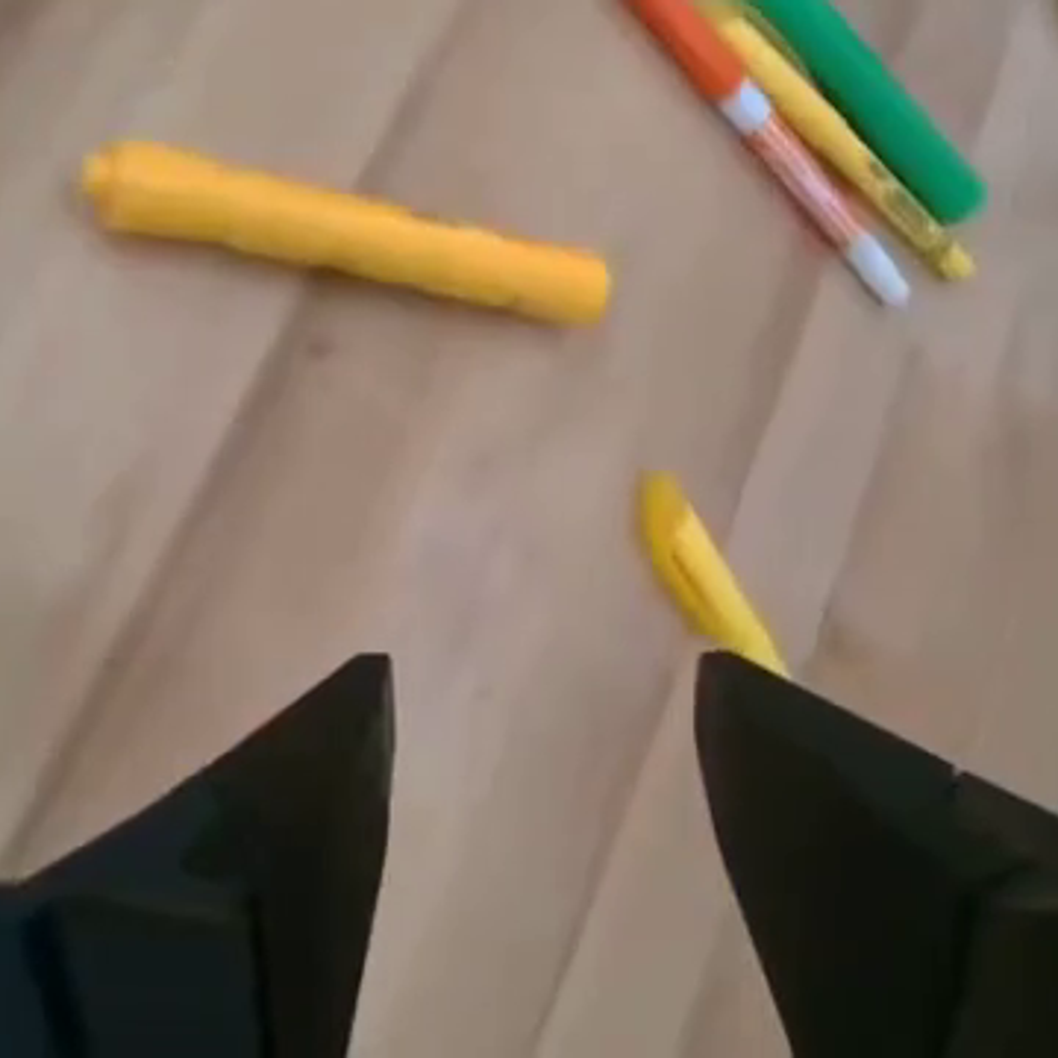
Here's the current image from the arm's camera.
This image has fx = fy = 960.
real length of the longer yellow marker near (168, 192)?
~12.4 cm
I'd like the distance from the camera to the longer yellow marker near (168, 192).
~18.9 cm
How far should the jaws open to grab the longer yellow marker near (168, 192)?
~1.6 cm
